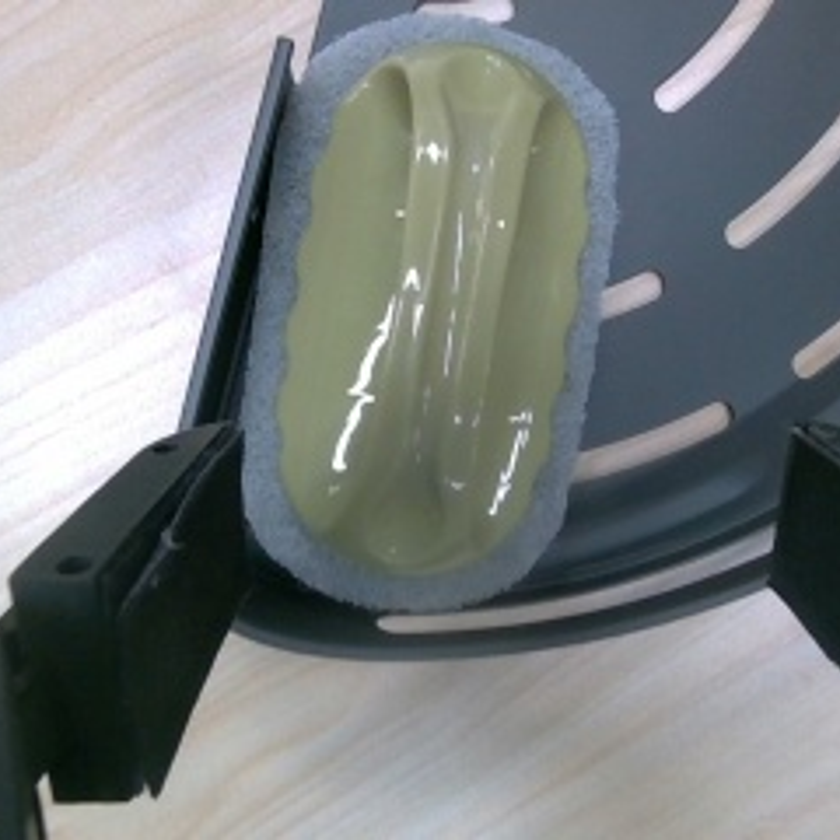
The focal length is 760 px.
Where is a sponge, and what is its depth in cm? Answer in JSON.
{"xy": [439, 222], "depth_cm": 15.4}
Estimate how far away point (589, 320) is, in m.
0.176
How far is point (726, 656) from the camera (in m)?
0.214
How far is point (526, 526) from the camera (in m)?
0.177
